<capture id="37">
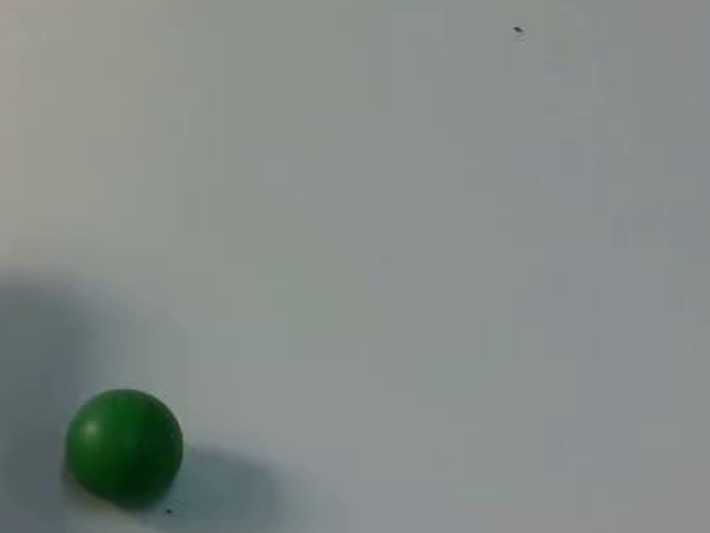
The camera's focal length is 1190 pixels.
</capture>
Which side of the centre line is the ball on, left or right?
left
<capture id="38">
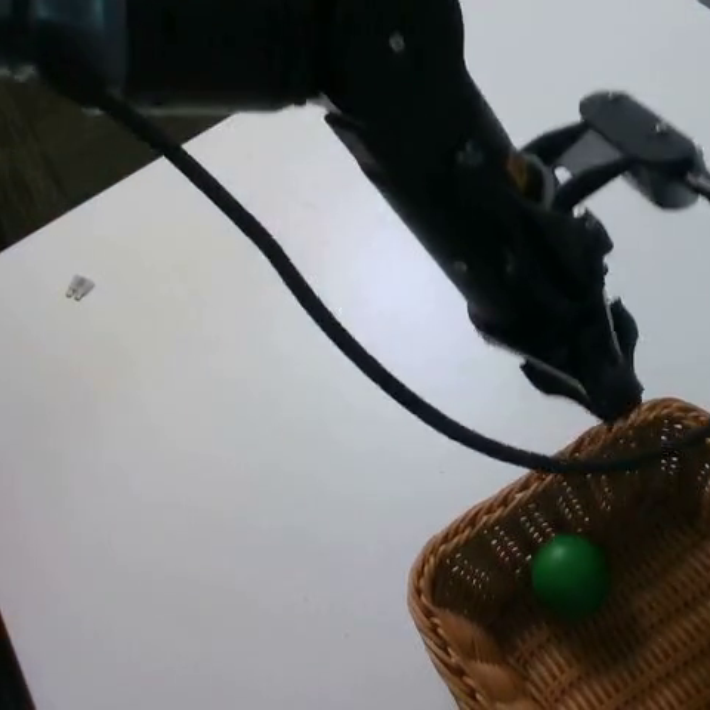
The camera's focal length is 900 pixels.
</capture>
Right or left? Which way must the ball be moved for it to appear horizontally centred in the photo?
left
